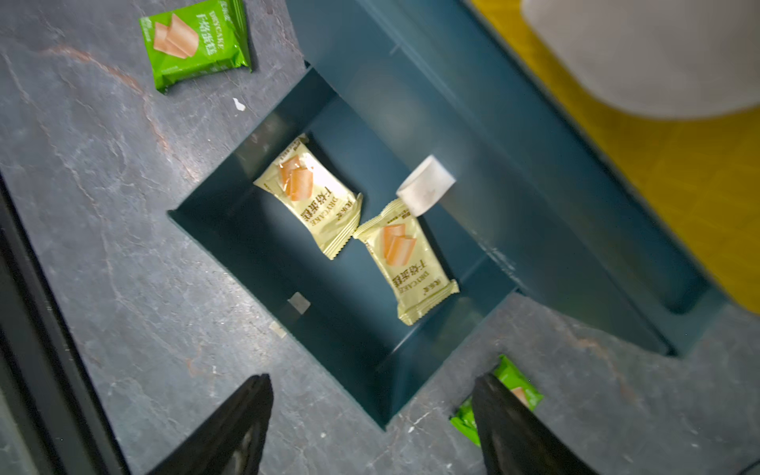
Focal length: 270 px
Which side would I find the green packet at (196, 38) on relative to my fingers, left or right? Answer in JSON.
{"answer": "left"}

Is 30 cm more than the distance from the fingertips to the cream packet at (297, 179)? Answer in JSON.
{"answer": true}

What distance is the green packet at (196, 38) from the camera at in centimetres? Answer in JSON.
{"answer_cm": 20.3}

